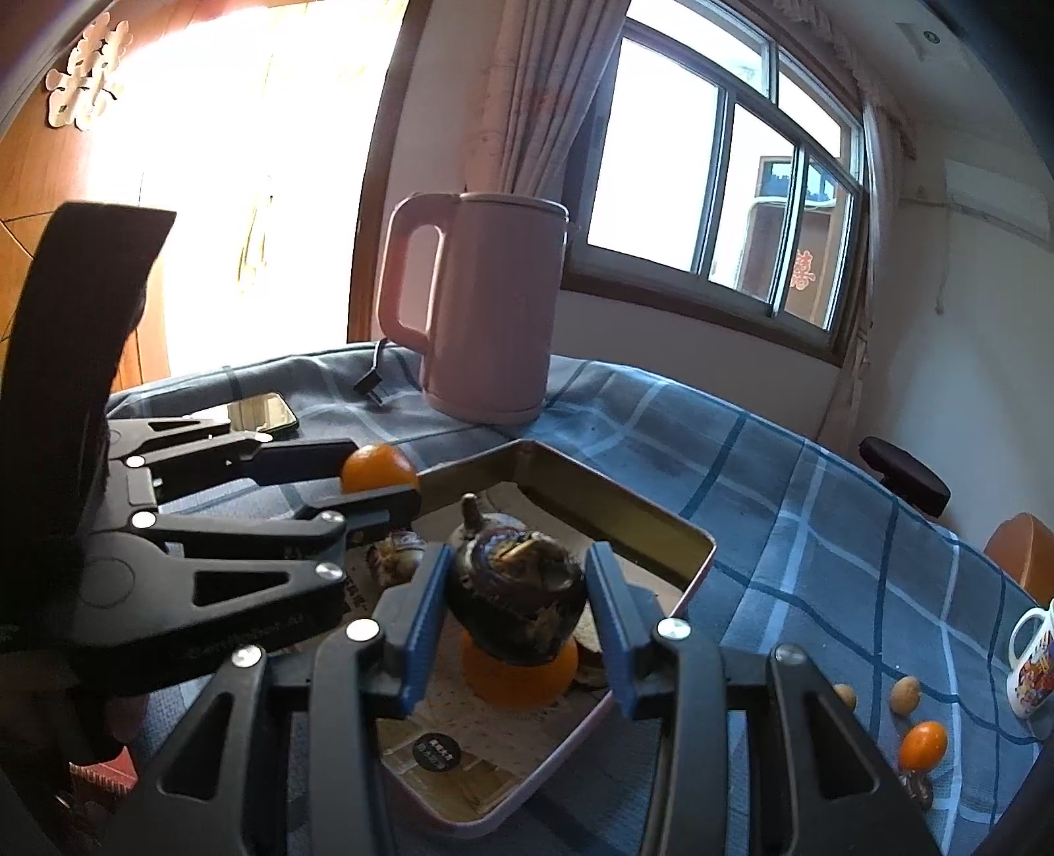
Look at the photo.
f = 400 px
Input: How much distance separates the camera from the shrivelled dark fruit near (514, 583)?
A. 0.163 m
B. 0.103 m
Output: B
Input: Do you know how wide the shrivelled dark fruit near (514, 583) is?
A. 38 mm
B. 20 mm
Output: A
